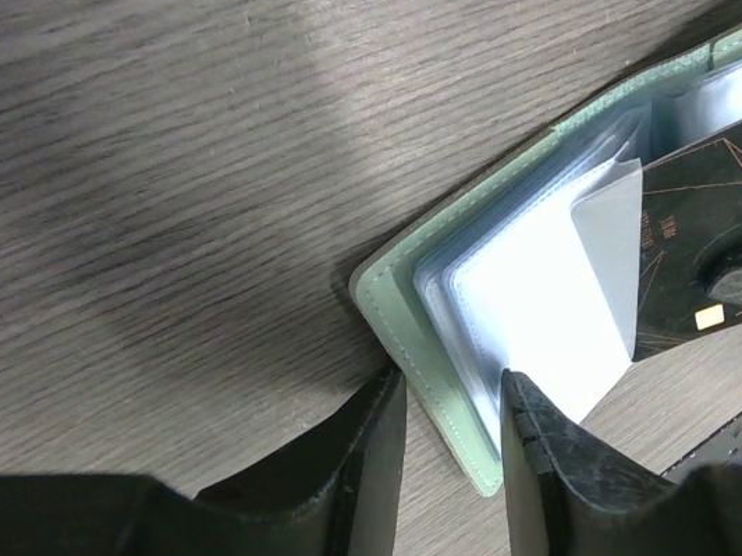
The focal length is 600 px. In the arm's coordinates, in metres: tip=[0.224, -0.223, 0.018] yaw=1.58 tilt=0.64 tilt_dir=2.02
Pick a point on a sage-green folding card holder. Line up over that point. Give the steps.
Sage-green folding card holder: at (383, 291)
Going straight down, the gripper lands at: (445, 376)
Gap right in the picture ≈ -0.013 m
Gap up in the picture ≈ 0.028 m
Picture right, in the arm's axes = (cos(yaw), sin(yaw)) = (cos(1.58), sin(1.58)) = (-0.009, 1.000)
Picture up, in the arm's axes = (-sin(yaw), cos(yaw)) = (-1.000, -0.009)
Move = gap right × picture right + gap up × picture up = -0.013 × (-0.009, 1.000) + 0.028 × (-1.000, -0.009) = (-0.028, -0.013) m
New position = tip + move = (0.224, -0.223) + (-0.028, -0.013) = (0.196, -0.236) m
Length of the move = √((-0.028)² + (-0.013)²) = 0.031 m
Lined up already (within 0.02 m)? 0.031 ≥ 0.02, so no
